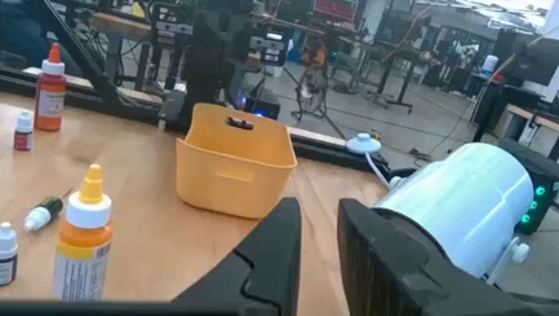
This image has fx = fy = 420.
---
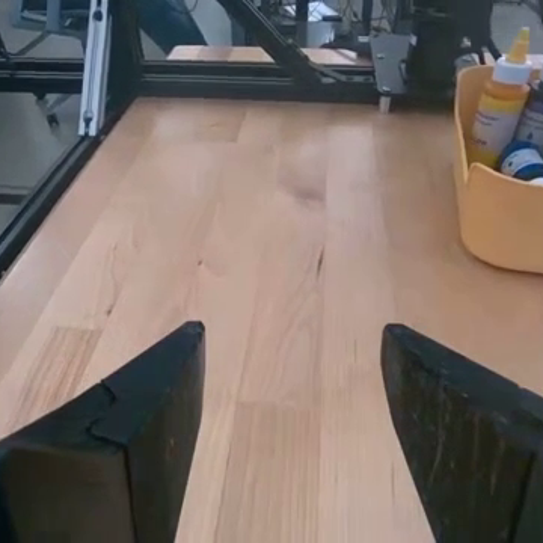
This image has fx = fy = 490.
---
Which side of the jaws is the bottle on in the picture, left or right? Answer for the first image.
Left
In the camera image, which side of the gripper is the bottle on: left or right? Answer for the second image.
Right
